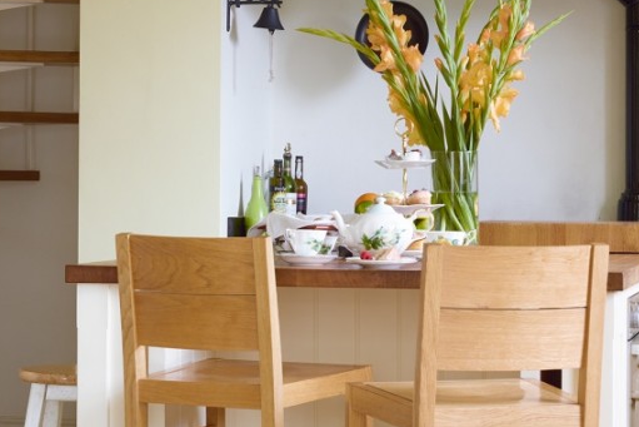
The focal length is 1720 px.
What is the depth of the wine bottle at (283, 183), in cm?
663.5
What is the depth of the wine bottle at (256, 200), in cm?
644.5
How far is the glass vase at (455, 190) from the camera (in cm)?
445.7
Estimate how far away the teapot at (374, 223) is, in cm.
418.4
